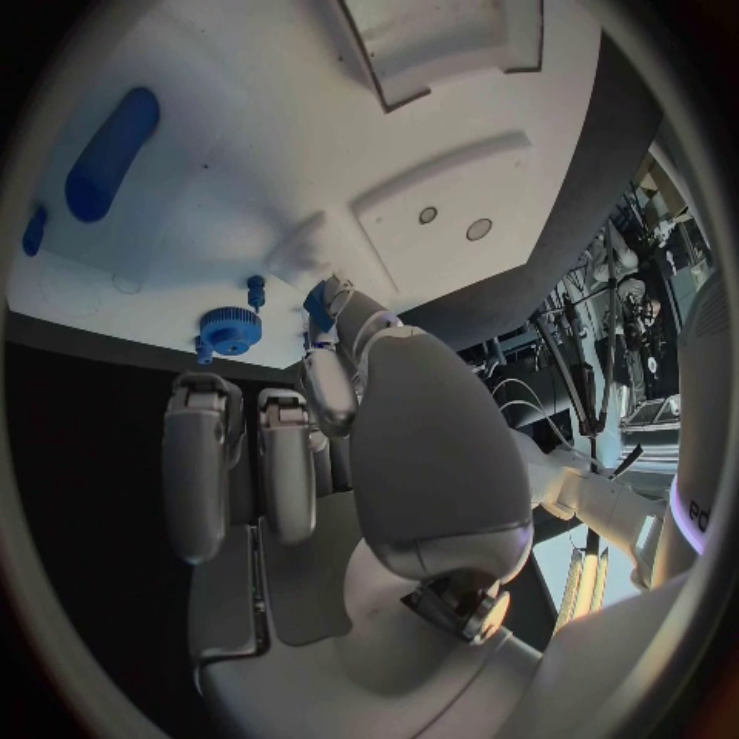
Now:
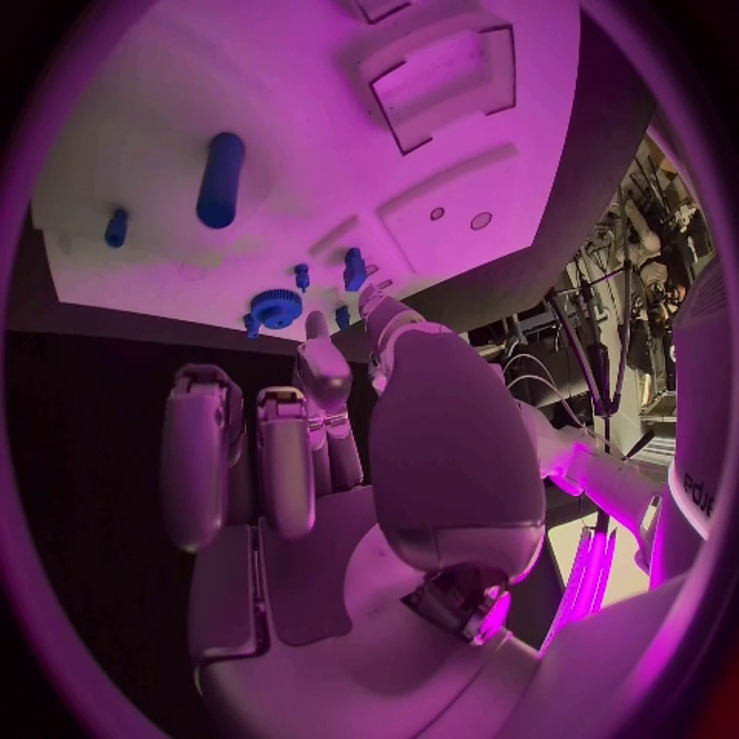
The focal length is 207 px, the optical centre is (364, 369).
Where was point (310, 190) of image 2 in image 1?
[259, 173]
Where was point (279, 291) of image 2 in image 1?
[232, 310]
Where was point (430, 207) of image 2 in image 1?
[419, 205]
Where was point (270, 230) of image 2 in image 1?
[211, 230]
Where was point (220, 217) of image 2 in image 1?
[94, 205]
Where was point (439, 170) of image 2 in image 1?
[433, 155]
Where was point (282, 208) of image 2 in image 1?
[224, 199]
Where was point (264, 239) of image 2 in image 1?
[205, 242]
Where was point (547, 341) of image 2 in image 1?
[527, 360]
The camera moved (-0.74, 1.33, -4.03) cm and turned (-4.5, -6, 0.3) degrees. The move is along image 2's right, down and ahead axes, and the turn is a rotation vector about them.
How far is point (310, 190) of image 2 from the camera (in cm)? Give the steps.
In image 1: (259, 173)
Lens distortion: too large to triangulate
Depth by eye ≈ 11.3 cm
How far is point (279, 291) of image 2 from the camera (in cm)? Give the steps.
In image 1: (232, 310)
Lens distortion: too large to triangulate
Depth by eye ≈ 20.2 cm
